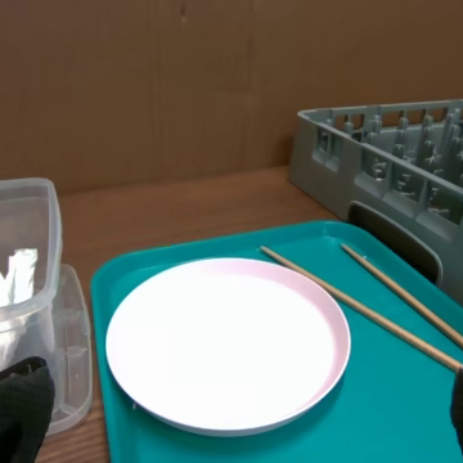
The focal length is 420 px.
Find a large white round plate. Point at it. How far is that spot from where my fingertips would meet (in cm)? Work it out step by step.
Where the fingertips would meet: pixel (250, 380), depth ≈ 9.5 cm
Large white round plate: pixel (229, 340), depth ≈ 33.8 cm
Ahead = object depth − fingertip depth = 33.8 − 9.5 = 24.3 cm
Right of the fingertips ≈ -2.0 cm
Down from the fingertips ≈ 5.3 cm
Total distance = √(ahead² + right² + down²) = √(24.3² + (-2.0)² + 5.3²) = 25.0 cm
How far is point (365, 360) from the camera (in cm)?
32.9
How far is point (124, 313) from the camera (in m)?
0.336
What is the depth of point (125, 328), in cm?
32.5
